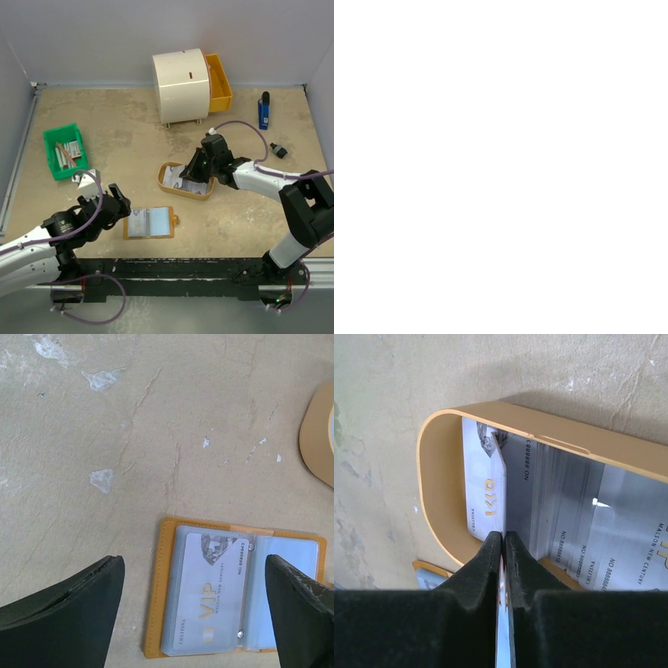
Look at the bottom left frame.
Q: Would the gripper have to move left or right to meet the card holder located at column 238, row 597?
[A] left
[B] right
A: B
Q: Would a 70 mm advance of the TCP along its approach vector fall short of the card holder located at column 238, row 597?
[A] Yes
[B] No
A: B
